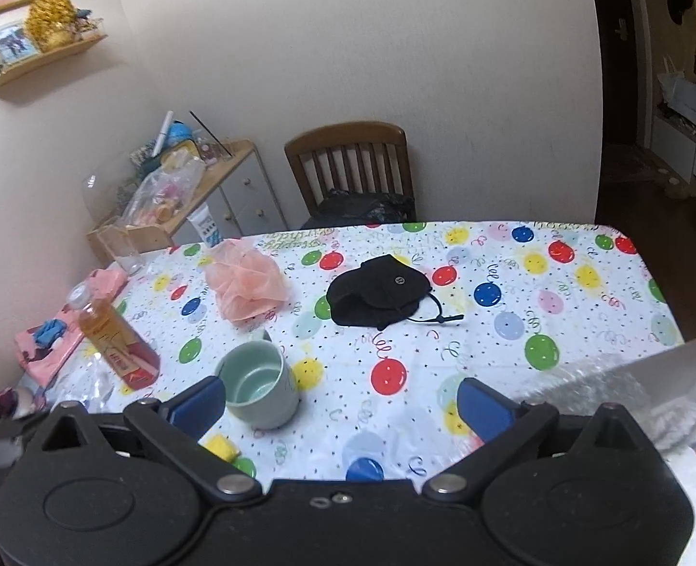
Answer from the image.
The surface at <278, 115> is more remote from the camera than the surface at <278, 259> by 51.9 cm.
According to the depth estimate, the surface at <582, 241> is 46.9 cm from the camera.
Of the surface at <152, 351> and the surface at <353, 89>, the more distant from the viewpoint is the surface at <353, 89>.
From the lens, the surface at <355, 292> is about 46.4 cm away.
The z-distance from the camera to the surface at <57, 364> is 56.0 cm.
